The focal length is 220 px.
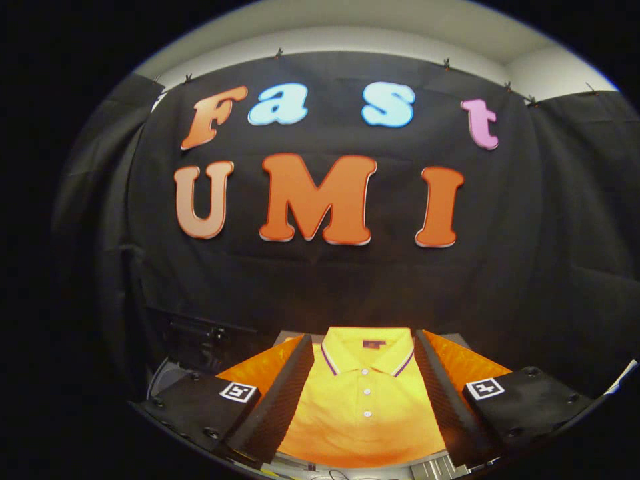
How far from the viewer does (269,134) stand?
2.244ft

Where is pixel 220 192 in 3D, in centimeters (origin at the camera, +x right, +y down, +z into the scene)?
(-37.1, -19.7, 72.5)

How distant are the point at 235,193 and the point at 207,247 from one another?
0.265 m

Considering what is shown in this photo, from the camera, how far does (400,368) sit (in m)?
0.247

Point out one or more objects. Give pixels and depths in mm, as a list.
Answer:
- folded yellow polo shirt [365, 407]: 189 mm

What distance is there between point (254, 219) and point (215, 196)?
195 millimetres

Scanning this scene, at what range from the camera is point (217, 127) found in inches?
27.68

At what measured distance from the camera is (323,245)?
0.712 metres

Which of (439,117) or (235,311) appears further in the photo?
(235,311)

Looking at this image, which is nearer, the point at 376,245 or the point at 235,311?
the point at 376,245

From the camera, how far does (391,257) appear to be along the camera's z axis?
27.21 inches

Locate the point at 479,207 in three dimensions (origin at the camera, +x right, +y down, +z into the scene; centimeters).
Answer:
(56.2, -14.7, 62.7)

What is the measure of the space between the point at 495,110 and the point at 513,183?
1.409 feet

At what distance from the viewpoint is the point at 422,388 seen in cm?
20.7

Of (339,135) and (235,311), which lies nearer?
(339,135)

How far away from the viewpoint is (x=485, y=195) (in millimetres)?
618

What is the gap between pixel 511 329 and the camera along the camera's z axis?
0.644 meters

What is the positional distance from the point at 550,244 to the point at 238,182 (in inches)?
49.75
